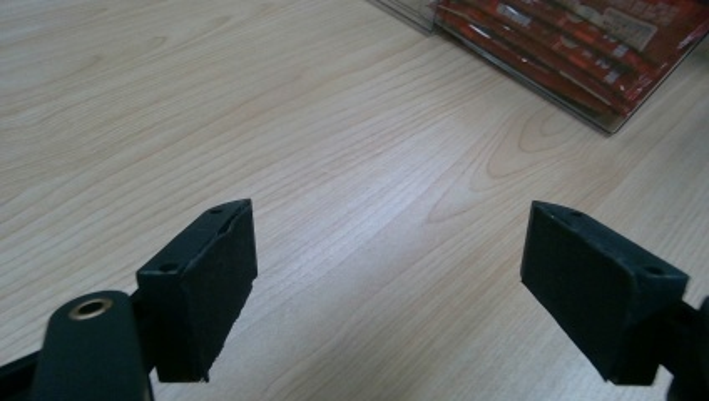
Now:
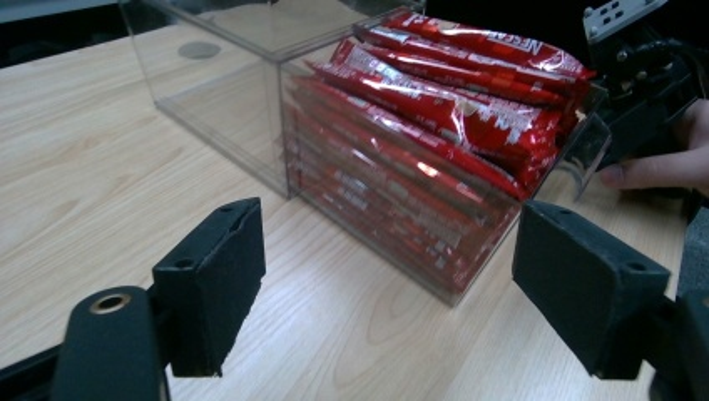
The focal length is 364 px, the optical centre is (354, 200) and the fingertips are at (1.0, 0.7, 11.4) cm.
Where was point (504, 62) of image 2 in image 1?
out of view
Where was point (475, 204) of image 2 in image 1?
out of view
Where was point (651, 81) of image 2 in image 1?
out of view
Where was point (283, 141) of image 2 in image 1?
out of view
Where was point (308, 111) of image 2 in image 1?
out of view
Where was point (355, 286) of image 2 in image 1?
[502, 108]
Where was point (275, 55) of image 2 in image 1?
out of view
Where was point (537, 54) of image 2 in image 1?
out of view
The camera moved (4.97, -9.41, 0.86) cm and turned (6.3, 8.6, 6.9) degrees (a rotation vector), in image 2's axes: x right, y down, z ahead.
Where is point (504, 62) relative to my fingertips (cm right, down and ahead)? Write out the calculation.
Match in image 1: out of view, so can't triangulate
Estimated depth ≈ 22.2 cm
Right of the camera = (x − centre x) × depth / focal length = (504 − 354) × 22.2 / 364 = 9.1 cm
Down from the camera = (y − centre y) × depth / focal length = (62 − 200) × 22.2 / 364 = -8.4 cm
Offset = (right, down, depth) − fingertips = (9.1, -8.4, 22.2) − (1.0, 0.7, 11.4) = (8.1, -9.1, 10.8) cm
Would closing now pinch that exact spot? no
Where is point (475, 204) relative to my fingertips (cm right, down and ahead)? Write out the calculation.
Match in image 1: out of view, so can't triangulate
Estimated depth ≈ 17.3 cm
Right of the camera = (x − centre x) × depth / focal length = (475 − 354) × 17.3 / 364 = 5.8 cm
Down from the camera = (y − centre y) × depth / focal length = (204 − 200) × 17.3 / 364 = 0.2 cm
Offset = (right, down, depth) − fingertips = (5.8, 0.2, 17.3) − (1.0, 0.7, 11.4) = (4.8, -0.5, 5.9) cm
Would closing now pinch that exact spot? no
